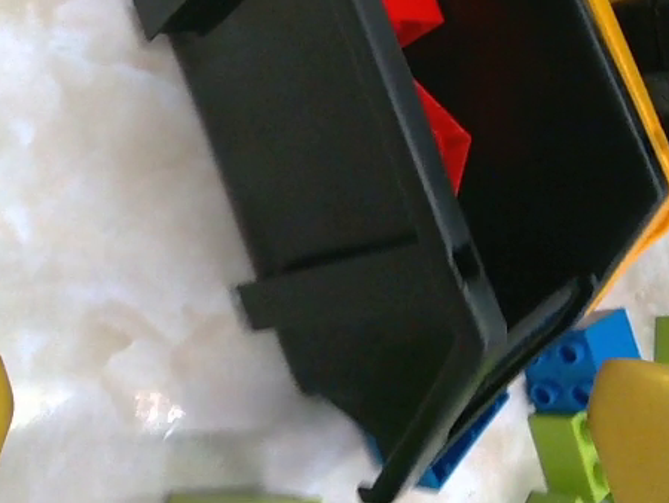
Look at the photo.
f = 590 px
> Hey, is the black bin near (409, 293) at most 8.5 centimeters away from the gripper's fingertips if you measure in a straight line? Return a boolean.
True
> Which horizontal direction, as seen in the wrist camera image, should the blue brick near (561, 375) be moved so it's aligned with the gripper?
Left.
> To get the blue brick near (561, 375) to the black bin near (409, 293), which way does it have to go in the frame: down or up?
Up.
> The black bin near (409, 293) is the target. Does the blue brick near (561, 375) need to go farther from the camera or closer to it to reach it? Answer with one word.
Closer.
